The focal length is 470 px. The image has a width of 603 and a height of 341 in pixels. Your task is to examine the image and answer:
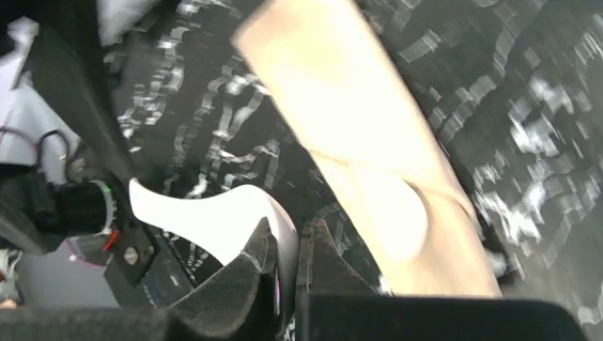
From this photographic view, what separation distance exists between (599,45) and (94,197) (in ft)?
1.63

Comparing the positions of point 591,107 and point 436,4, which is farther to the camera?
point 436,4

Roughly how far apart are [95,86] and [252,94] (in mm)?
205

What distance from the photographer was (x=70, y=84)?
0.22m

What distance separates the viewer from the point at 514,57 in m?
0.28

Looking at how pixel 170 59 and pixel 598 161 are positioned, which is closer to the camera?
pixel 598 161

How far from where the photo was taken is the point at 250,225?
0.495 feet

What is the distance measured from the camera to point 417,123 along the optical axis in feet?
0.98

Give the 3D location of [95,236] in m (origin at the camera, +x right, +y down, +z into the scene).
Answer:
(-0.259, 0.084, 0.590)

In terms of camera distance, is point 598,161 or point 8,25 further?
point 598,161

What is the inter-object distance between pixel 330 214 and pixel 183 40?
24.1 centimetres

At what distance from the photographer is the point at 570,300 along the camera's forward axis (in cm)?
26.5

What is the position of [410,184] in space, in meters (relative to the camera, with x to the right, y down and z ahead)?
(0.070, 0.009, 0.297)

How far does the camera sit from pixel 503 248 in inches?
11.32

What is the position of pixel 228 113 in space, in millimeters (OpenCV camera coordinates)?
(-68, -53, 435)

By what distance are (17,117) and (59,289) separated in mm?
273

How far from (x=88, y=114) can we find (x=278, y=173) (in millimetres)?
193

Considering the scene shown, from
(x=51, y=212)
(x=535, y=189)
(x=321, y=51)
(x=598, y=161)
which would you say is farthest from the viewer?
(x=51, y=212)

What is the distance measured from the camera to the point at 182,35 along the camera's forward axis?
1.547ft

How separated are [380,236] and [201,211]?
6.81 inches

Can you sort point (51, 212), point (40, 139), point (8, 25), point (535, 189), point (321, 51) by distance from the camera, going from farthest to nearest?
point (40, 139) > point (51, 212) > point (321, 51) > point (535, 189) > point (8, 25)

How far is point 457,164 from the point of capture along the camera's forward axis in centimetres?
30.3

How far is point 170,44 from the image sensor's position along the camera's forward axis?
0.48m
